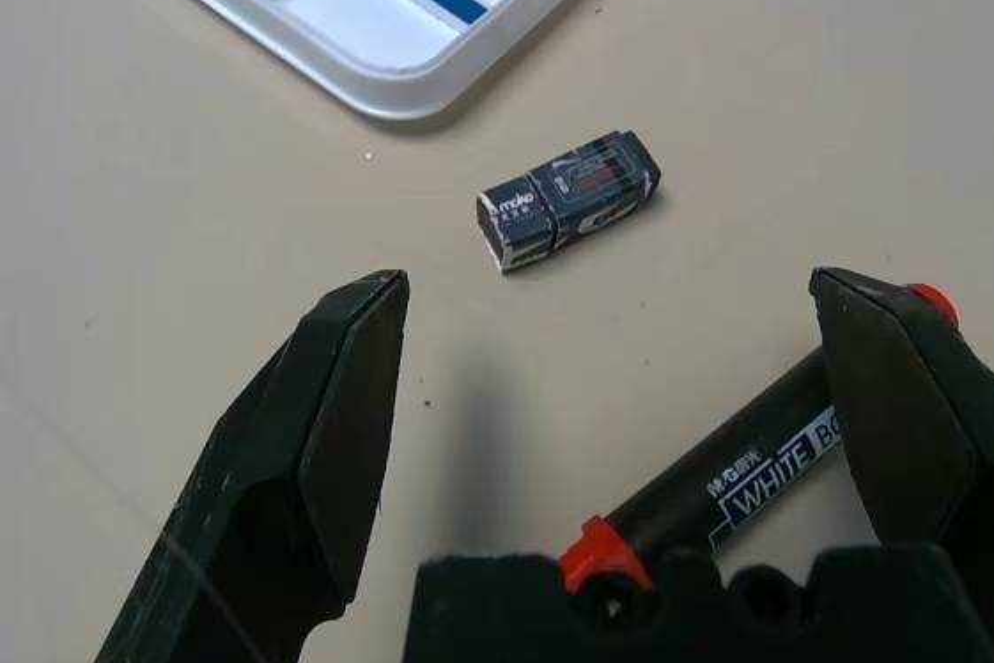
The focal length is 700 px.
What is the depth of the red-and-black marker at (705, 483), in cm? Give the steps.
Actual size ≈ 1.7 cm
Edge pixels: (684, 455), (738, 527)
Size in the image = √((738 − 684)² + (527 − 455)²) = 90 px
Depth = focal length × actual size ÷ size in the image = 700 × 1.7 ÷ 90 = 13.2 cm
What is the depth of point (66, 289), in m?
0.153
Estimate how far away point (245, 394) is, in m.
0.085
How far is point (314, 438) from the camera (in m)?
0.080
